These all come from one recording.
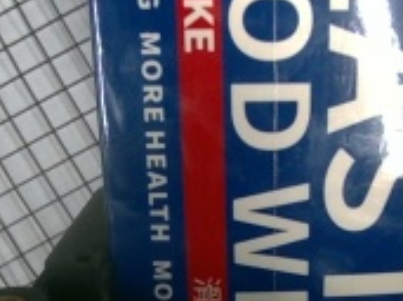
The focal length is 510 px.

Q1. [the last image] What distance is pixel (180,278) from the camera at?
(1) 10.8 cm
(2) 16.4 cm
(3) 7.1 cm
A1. (3)

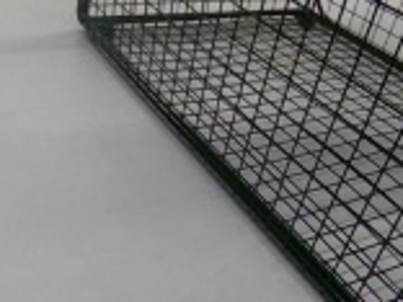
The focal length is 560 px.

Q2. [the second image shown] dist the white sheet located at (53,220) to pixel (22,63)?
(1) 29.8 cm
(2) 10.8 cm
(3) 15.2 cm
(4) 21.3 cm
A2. (3)

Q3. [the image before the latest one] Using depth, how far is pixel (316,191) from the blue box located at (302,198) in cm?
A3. 0.2 cm

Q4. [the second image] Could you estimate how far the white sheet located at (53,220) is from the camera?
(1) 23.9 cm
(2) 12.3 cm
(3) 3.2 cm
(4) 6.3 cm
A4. (1)

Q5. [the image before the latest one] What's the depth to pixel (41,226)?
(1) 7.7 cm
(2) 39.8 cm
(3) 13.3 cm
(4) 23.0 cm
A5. (4)

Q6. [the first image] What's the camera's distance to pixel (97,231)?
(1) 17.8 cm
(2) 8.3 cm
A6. (2)

